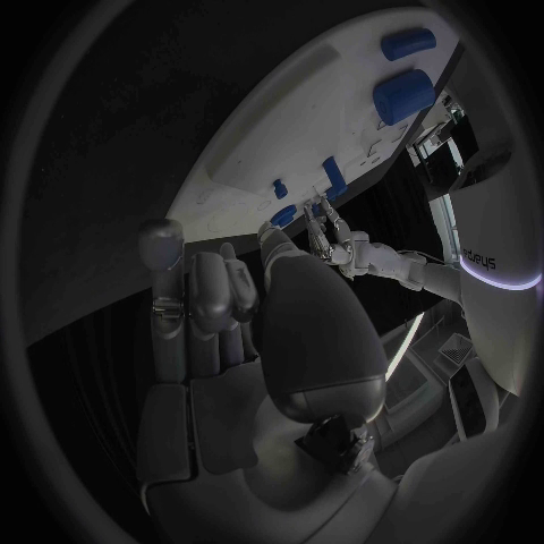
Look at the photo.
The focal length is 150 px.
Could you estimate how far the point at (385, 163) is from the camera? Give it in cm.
34.4 cm
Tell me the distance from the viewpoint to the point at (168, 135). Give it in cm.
6.3 cm
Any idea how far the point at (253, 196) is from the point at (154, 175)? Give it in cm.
11.7 cm
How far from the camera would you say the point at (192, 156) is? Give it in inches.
3.4 in
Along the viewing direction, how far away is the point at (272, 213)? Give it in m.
0.277 m
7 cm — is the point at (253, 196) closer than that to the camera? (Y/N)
N
